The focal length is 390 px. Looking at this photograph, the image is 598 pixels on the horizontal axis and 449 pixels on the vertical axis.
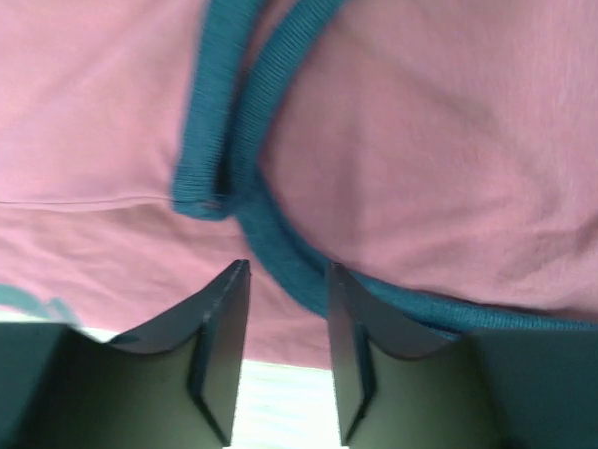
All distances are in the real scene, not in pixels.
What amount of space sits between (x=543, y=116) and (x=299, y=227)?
9.8 cm

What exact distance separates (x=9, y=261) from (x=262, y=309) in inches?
5.29

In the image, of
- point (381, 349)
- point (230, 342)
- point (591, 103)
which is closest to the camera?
point (381, 349)

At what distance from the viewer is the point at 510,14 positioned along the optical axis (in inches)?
5.17

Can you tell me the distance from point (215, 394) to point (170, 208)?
109 mm

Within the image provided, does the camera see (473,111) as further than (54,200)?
No

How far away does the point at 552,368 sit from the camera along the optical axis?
0.107ft

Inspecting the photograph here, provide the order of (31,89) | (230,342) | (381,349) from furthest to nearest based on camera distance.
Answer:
(31,89), (230,342), (381,349)

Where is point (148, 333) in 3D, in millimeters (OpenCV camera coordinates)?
(-29, 21, 75)

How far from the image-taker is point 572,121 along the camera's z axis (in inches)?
5.39

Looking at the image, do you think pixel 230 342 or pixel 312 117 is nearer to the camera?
pixel 230 342

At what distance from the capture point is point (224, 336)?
89mm

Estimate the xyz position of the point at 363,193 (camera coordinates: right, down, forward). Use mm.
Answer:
(26, -12, 156)

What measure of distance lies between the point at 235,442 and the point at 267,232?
12.0cm

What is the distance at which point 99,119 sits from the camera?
0.166m

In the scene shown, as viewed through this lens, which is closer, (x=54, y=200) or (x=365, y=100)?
(x=365, y=100)

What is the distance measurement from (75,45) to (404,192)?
148 millimetres

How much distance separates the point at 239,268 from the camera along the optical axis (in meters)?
0.129

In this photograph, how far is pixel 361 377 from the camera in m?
0.066

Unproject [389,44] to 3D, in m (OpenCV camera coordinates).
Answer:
(0.032, -0.065, 0.140)

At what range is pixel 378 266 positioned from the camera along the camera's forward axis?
164mm

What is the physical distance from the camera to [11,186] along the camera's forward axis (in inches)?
7.23

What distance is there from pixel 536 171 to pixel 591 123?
0.075 feet
